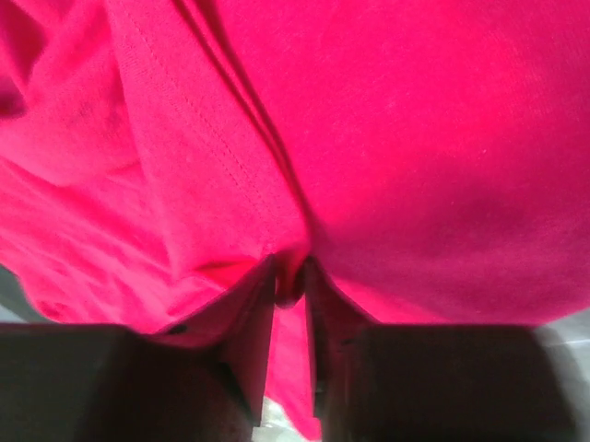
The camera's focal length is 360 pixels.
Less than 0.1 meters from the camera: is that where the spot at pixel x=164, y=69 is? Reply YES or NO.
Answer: NO
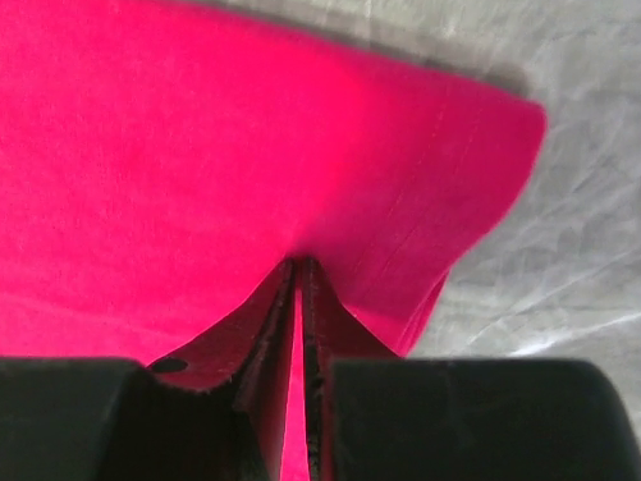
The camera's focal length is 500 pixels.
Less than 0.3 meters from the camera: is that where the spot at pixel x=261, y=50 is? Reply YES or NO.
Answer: YES
